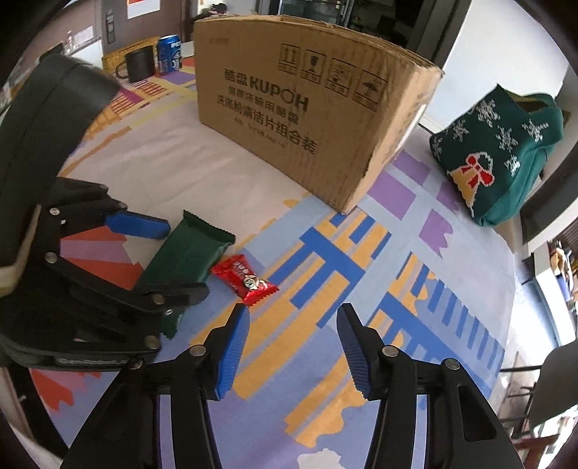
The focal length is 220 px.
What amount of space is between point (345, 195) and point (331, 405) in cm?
16.5

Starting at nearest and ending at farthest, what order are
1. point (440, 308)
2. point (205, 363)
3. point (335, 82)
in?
point (205, 363) → point (335, 82) → point (440, 308)

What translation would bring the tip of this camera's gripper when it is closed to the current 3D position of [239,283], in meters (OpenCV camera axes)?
(-0.036, -0.013, 0.016)

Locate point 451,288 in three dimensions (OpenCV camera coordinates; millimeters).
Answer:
(164, 41, 185)

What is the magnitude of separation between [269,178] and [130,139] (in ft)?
0.728

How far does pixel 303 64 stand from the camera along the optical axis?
0.112 meters

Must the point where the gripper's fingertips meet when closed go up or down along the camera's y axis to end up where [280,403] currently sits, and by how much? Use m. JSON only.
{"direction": "down", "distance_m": 0.068}

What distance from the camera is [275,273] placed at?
6.63 inches

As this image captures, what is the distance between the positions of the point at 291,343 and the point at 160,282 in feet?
0.340

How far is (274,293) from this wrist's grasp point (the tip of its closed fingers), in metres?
0.035

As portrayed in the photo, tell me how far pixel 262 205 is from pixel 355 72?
135 millimetres

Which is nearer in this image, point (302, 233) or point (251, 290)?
point (251, 290)

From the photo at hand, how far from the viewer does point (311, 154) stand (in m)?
0.172

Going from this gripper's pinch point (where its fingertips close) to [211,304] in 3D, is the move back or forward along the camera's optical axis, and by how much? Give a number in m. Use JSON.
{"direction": "forward", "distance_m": 0.020}

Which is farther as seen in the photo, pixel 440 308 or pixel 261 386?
pixel 440 308

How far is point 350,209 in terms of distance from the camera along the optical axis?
20.0cm

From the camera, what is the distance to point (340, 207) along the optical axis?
19.7 cm

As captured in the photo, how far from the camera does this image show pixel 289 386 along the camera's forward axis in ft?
0.428

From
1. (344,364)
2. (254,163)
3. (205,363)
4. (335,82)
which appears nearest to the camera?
(205,363)

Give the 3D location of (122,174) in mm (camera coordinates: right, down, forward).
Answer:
(-199, -87, 194)

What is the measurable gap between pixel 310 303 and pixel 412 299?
0.308 ft

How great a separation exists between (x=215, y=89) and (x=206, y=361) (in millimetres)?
245

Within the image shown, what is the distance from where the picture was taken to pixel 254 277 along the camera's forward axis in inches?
5.88

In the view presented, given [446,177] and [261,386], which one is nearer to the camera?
[261,386]

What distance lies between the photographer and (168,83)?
0.329 meters

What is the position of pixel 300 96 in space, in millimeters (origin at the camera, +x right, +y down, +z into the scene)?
(6, -111, 136)

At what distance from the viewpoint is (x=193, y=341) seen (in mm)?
134
